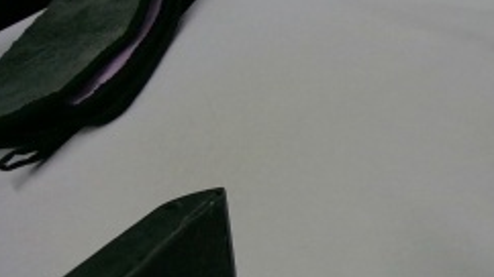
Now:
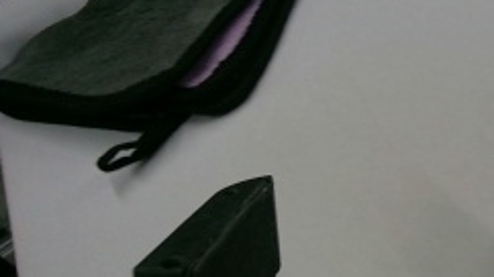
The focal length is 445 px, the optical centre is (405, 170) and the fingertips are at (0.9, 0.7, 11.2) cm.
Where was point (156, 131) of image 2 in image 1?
[51, 140]
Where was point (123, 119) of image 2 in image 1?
[25, 136]
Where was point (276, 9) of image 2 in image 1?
[155, 44]
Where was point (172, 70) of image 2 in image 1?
[59, 92]
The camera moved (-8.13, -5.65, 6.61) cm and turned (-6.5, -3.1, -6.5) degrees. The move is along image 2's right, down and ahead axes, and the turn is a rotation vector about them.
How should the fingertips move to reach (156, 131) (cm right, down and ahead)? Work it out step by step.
In image 1: (51, 140)
Lens distortion: small
With the camera's turn undone = (51, 140) rotated by (6.5, 3.1, 6.5) degrees = (91, 53)
Parallax in y = 53 - 131 = -78 px
Pixels from centre = 53 - 170 = -117 px
Depth = (focal length · move down - pixels from centre · move ahead) / parallax = (445 · (-5.65) - (-117) · 6.61) / (-78) = (-2514.25 - (-773.37)) / (-78) = -1740.88 / (-78) = 22.3 cm
Right of the camera = (x - centre x) · depth / focal length = (156 - 405) · 22.3 / 445 = -12.5 cm
Down from the camera = (y - centre y) · depth / focal length = (131 - 170) · 22.3 / 445 = -2.0 cm
From the fingertips = (right, down, depth) - fingertips = (-12.5, -2.0, 22.3) - (0.9, 0.7, 11.2) = (-13.4, -2.7, 11.1) cm
Would closing now pinch that exact spot? no
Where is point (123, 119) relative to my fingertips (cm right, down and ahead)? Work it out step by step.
In image 1: (25, 136)
Lens distortion: small
With the camera's turn undone = (25, 136) rotated by (6.5, 3.1, 6.5) degrees = (67, 46)
Parallax in y = 46 - 119 = -73 px
Pixels from centre = 46 - 170 = -124 px
Depth = (focal length · move down - pixels from centre · move ahead) / parallax = (445 · (-5.65) - (-124) · 6.61) / (-73) = (-2514.25 - (-819.64)) / (-73) = -1694.61 / (-73) = 23.2 cm
Right of the camera = (x - centre x) · depth / focal length = (123 - 405) · 23.2 / 445 = -14.7 cm
Down from the camera = (y - centre y) · depth / focal length = (119 - 170) · 23.2 / 445 = -2.7 cm
From the fingertips = (right, down, depth) - fingertips = (-14.7, -2.7, 23.2) - (0.9, 0.7, 11.2) = (-15.6, -3.4, 12.0) cm
Would closing now pinch that exact spot? no
